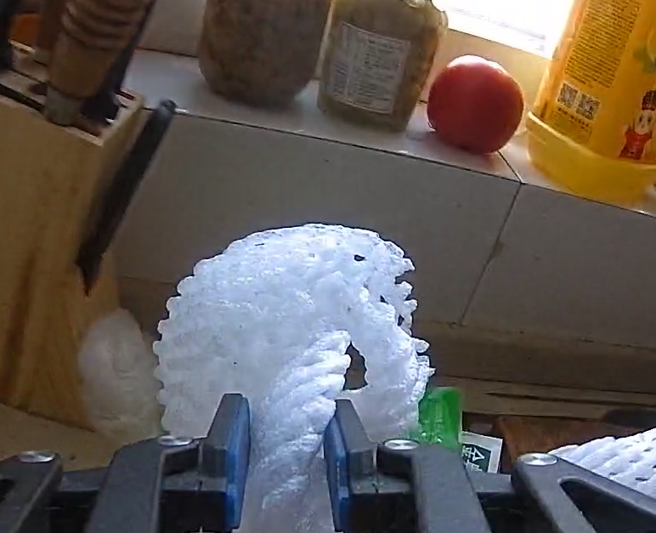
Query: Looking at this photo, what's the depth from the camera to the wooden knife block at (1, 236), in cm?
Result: It's 29 cm away.
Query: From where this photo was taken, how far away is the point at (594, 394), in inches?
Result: Estimated at 20 in.
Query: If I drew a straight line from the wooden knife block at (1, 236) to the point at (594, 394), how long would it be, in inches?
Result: About 18 in apart.
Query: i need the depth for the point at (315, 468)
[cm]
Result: Roughly 13 cm.
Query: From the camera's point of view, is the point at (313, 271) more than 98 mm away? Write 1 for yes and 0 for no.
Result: 1
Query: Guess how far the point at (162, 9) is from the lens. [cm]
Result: The point at (162, 9) sits about 43 cm away.
